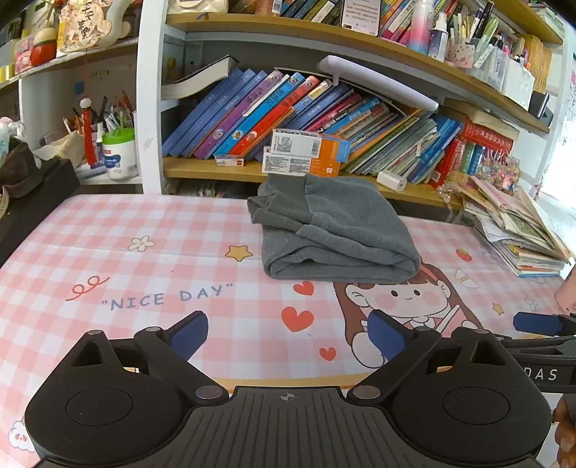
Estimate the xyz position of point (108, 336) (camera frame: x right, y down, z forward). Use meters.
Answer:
(-0.176, 0.087, 0.208)

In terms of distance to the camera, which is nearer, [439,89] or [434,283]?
[434,283]

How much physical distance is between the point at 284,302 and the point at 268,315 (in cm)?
2.6

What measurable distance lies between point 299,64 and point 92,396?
2.257 feet

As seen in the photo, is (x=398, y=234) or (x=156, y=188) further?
(x=156, y=188)

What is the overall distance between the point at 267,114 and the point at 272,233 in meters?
0.284

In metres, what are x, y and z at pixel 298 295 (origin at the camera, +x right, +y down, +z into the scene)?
(0.011, 0.054, 0.298)

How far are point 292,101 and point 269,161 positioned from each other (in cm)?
12.8

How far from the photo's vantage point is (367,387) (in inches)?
2.39

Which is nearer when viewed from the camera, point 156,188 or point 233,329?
point 233,329

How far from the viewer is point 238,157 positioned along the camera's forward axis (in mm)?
489

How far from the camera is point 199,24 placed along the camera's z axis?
315mm

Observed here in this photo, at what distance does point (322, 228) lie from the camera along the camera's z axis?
297mm

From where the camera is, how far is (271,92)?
1.437 feet

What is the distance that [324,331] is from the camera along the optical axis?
261mm

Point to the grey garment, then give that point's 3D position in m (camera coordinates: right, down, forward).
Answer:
(334,234), at (0.051, -0.014, 0.299)

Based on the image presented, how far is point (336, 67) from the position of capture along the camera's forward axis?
346 millimetres

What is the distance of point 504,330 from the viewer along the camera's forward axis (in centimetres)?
27.6
